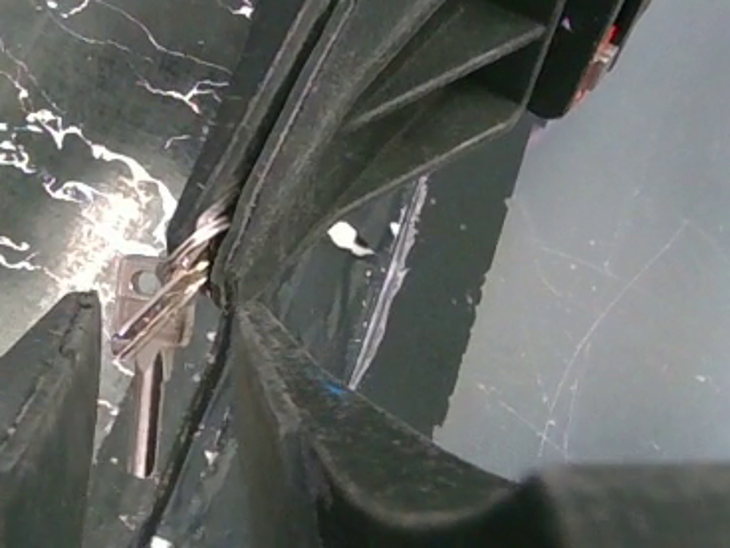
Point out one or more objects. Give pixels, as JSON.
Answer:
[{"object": "key", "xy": [143, 402]}]

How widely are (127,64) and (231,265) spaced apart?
10.21 inches

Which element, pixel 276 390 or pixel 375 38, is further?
pixel 375 38

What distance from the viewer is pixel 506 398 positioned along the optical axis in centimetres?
47.1

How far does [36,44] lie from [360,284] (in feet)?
0.63

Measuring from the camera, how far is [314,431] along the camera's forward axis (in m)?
0.09

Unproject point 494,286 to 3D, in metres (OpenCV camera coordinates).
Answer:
(0.065, 0.006, 0.475)

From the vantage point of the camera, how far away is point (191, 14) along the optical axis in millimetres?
395

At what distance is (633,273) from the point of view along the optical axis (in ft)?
1.75

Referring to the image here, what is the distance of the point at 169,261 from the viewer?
153mm

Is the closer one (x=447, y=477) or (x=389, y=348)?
(x=447, y=477)

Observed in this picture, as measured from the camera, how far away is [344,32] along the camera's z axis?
139 mm

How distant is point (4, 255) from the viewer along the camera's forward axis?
335mm

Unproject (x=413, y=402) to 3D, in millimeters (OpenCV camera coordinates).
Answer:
(21, 62, 438)

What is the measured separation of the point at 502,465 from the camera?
1.524ft

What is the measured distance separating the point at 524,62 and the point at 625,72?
403 mm

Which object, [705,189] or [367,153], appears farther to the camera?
[705,189]

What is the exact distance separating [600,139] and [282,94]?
418mm
